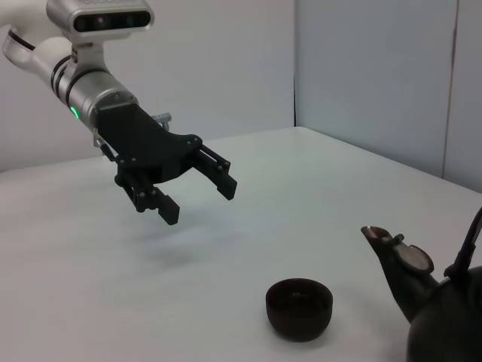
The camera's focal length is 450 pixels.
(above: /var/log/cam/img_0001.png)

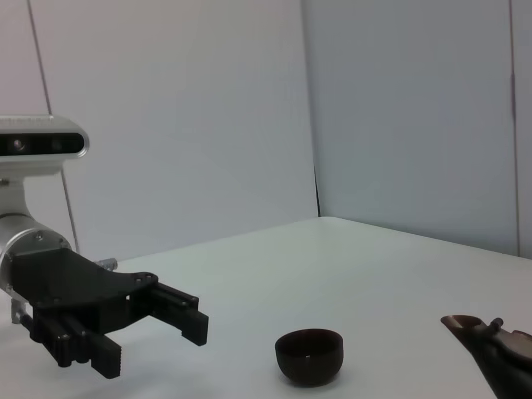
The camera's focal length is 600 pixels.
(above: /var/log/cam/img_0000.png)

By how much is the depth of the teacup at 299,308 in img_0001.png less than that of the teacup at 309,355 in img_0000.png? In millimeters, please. 108 millimeters
